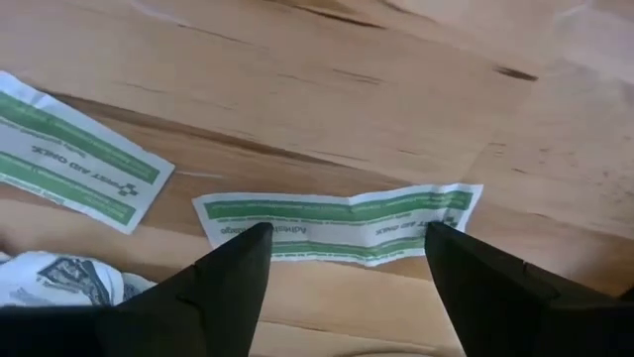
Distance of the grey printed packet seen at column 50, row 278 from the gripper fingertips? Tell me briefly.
Estimated at 10.1 cm.

